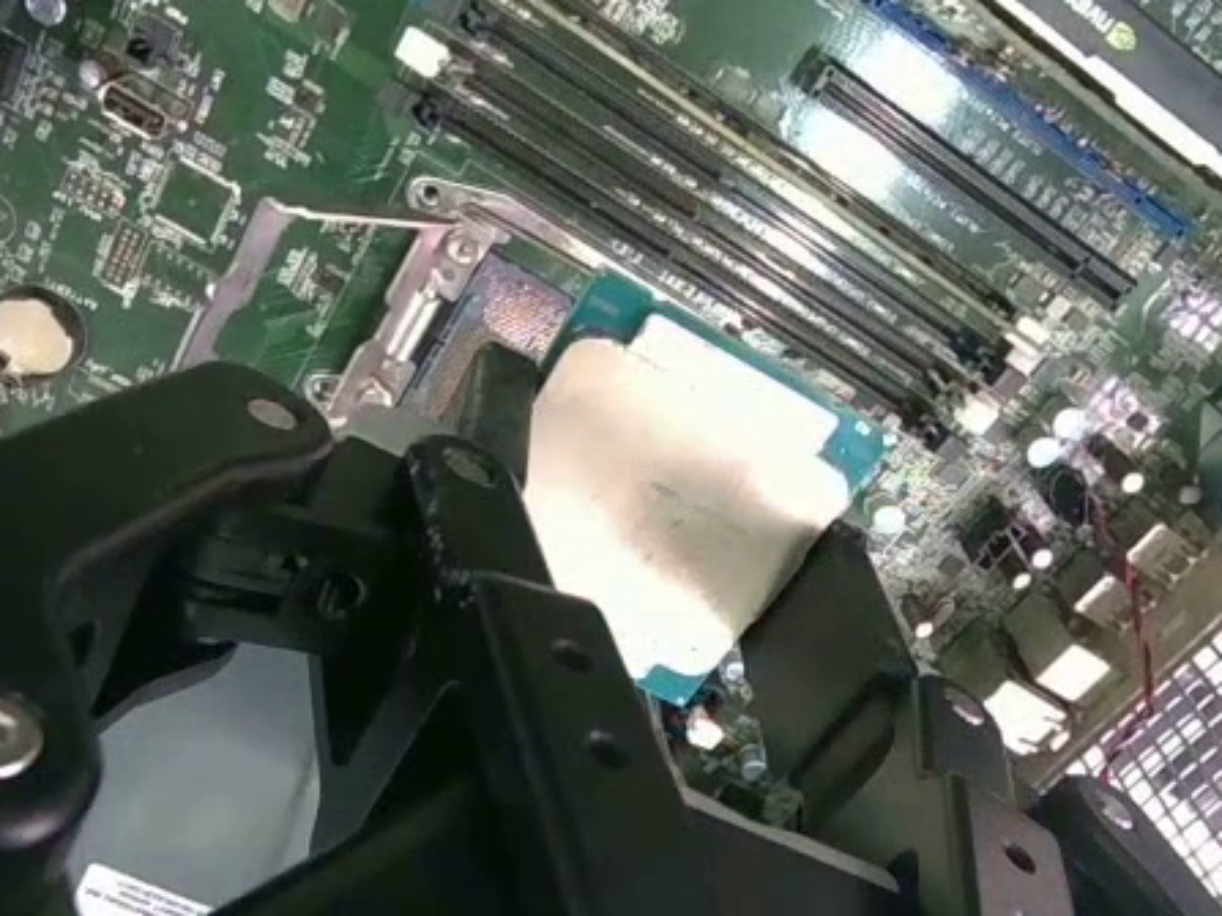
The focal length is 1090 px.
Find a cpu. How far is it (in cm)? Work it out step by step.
Pixel: (682, 496)
Opposite edges: (533, 406), (787, 576)
Size in pixels = √((787 - 533)² + (576 - 406)²) = 306 px
Actual size ≈ 4.2 cm
Depth = focal length · actual size / size in pixels = 1090 · 4.2 / 306 = 15.0 cm
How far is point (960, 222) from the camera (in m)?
0.249
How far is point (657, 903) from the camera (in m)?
0.067
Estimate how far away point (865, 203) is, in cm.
24.6
